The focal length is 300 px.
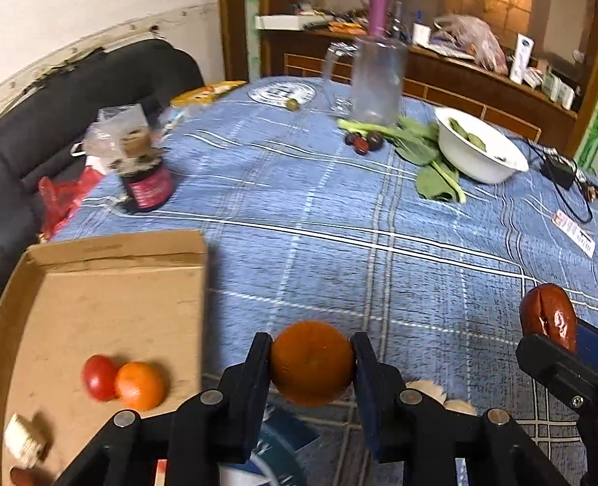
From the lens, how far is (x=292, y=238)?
26.9 centimetres

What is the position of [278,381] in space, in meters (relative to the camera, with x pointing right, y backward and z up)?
(-0.008, -0.100, -0.050)

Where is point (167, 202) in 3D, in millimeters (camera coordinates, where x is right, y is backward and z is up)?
(-149, -314, 48)

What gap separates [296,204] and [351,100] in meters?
0.228

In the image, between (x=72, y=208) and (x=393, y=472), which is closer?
(x=393, y=472)

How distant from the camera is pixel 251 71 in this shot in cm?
133.9

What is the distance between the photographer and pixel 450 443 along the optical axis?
0.171 feet

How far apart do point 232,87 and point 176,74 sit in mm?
267

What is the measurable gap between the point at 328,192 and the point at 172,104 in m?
0.927

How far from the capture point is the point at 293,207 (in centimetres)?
29.7

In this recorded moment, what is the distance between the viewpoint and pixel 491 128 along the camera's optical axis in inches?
14.48

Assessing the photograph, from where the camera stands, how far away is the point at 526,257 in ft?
0.839

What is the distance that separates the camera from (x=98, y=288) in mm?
223

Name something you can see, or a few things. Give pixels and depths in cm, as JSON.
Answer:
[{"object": "orange", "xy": [311, 361], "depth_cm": 9.7}]

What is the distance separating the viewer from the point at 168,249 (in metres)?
0.232

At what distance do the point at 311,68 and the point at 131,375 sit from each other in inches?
44.86

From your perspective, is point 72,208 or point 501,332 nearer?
point 501,332
